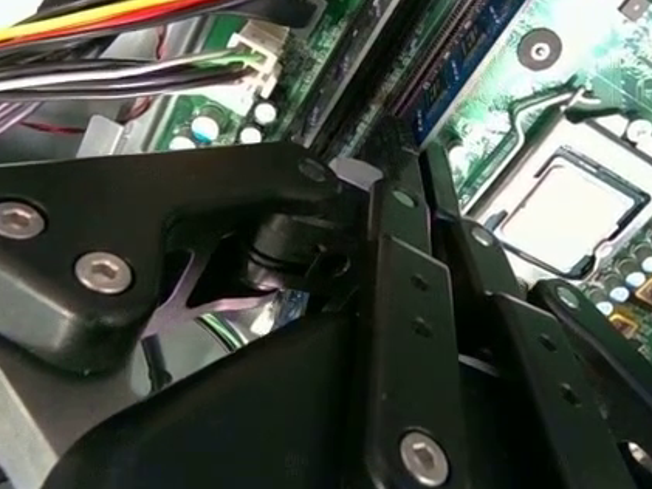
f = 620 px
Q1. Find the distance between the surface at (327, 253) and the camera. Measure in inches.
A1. About 4.6 in

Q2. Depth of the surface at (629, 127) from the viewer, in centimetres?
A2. About 16.8 cm

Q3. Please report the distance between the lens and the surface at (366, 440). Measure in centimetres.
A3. About 6.6 cm

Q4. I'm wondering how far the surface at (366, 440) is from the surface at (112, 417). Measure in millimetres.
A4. About 26 mm

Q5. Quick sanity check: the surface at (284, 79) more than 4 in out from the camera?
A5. Yes

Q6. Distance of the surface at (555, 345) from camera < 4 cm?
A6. No

